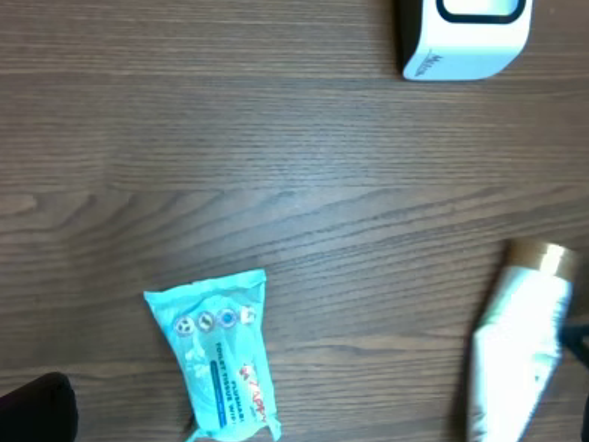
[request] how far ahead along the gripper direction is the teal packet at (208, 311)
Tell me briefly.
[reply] 21.8 cm in the pointing direction.
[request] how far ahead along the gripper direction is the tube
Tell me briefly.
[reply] 23.9 cm in the pointing direction.
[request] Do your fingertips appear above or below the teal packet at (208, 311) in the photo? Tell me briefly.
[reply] The fingertips appear below the teal packet at (208, 311) in the photo.
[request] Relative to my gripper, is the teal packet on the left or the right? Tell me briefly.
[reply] From what I can see, left.
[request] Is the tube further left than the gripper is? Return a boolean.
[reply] False
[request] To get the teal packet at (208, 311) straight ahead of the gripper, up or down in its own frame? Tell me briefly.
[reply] Move the gripper down.
